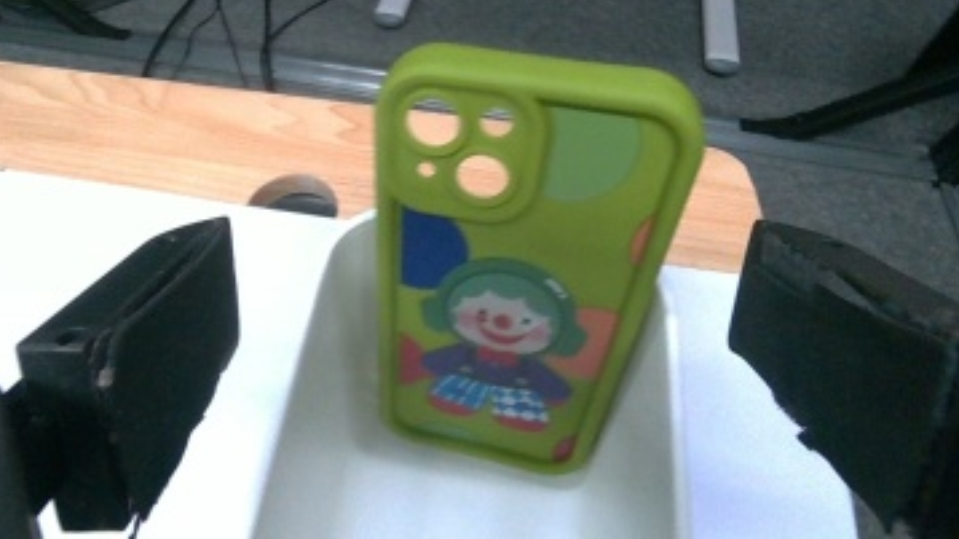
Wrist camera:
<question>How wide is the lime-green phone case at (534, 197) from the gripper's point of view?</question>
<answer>approximately 2.9 inches</answer>
